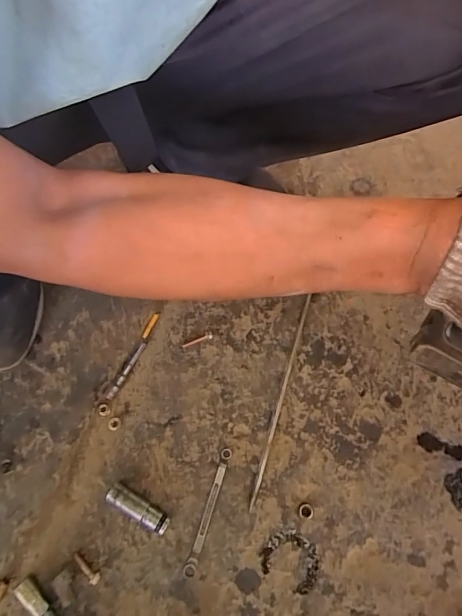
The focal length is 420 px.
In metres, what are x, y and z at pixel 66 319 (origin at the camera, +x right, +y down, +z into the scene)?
(-0.215, 0.016, 0.547)

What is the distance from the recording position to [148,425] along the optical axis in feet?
1.730

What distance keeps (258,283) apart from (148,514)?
1.121 feet

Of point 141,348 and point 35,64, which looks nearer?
point 35,64

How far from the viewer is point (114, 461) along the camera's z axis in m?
0.515

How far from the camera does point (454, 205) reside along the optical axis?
246 millimetres

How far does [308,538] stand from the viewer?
0.486 m

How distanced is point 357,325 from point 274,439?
187 mm

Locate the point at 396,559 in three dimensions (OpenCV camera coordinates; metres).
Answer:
(0.189, 0.287, 0.477)

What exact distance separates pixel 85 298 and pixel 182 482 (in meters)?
0.267

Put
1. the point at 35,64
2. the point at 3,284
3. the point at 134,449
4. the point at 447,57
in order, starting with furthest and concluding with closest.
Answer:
1. the point at 134,449
2. the point at 3,284
3. the point at 447,57
4. the point at 35,64

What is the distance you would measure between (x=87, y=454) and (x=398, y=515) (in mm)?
380

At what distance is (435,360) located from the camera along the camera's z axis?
351 mm

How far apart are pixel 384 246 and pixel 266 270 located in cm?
7.2

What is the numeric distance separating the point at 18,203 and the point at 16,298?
311 mm

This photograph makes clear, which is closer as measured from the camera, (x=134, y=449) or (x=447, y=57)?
(x=447, y=57)

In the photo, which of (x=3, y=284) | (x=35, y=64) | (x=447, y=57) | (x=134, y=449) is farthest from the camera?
(x=134, y=449)

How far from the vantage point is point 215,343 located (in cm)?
56.1

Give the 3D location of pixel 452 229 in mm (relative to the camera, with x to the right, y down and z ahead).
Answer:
(127, -45, 241)

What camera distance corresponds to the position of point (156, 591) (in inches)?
18.56

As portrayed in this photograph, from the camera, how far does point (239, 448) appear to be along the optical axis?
0.516 meters

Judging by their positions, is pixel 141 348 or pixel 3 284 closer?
pixel 3 284

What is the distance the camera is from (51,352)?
1.752ft
